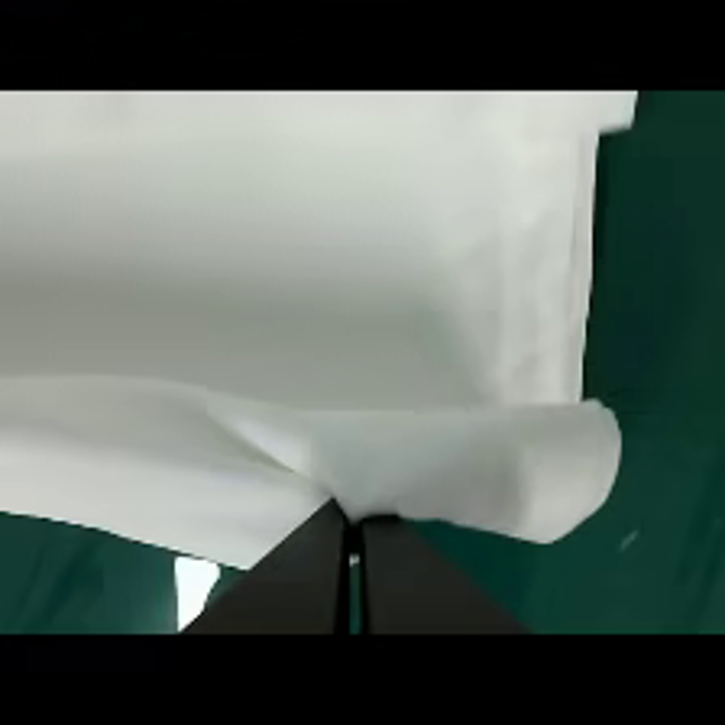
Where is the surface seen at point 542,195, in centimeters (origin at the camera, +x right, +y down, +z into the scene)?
(7.3, -6.7, 23.9)

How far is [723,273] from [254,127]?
15.7 centimetres

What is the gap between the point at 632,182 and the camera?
22.9cm

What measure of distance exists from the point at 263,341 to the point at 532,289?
0.09m

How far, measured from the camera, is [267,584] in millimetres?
118

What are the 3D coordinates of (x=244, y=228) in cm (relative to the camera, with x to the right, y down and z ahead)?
(-2.4, -6.0, 25.3)

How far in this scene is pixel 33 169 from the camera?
0.25 metres

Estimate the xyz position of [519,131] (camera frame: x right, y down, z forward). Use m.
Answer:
(0.064, -0.085, 0.233)

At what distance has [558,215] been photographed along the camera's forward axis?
0.24 metres

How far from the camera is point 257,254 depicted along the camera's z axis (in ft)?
0.84

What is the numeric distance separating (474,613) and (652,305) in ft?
0.56

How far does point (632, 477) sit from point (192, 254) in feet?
0.58

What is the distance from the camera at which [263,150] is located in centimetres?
24.4

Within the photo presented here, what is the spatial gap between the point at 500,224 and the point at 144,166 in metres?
0.12

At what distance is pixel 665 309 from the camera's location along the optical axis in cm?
24.2

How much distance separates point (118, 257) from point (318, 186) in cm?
7.5

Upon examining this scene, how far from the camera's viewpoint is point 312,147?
241 millimetres

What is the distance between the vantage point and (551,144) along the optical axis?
9.16 inches
